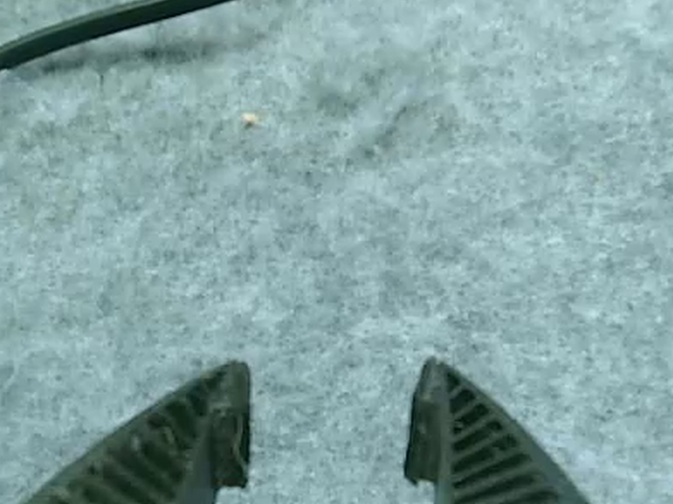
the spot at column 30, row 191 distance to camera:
16 cm.
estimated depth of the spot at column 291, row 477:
15 cm.
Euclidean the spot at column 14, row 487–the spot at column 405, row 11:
13 cm.
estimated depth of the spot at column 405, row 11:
17 cm.
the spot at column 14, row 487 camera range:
15 cm.
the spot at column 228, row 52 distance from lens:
17 cm.
